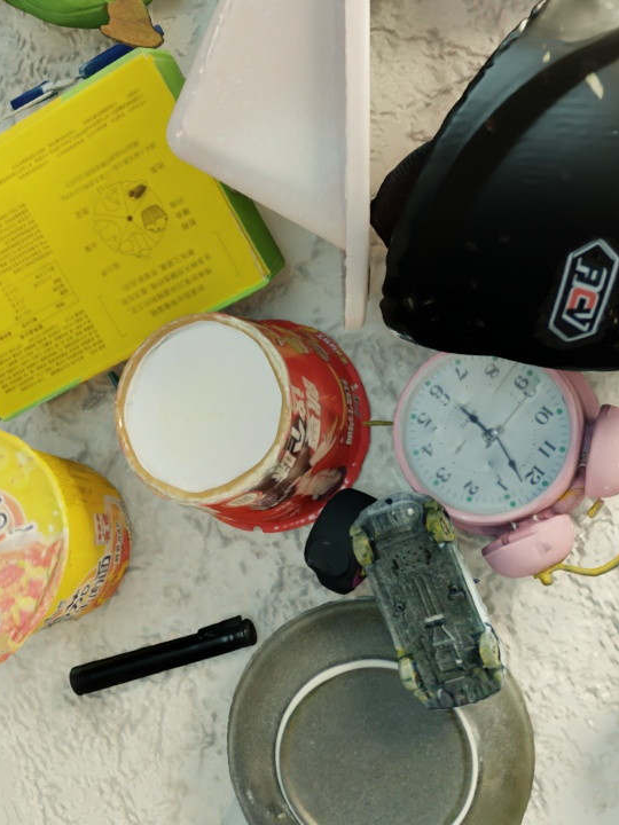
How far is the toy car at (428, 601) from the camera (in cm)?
57.0
